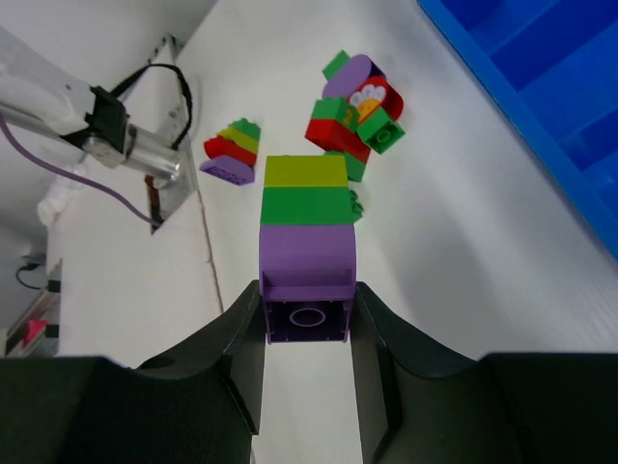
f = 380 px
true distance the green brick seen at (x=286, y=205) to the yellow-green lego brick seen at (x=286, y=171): 17 millimeters
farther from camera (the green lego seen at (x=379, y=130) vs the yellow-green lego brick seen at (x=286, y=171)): the green lego
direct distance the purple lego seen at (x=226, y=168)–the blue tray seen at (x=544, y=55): 339 millimeters
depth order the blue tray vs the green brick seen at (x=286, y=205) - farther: the blue tray
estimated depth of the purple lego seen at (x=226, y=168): 464 millimeters
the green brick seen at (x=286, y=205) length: 32 millimeters
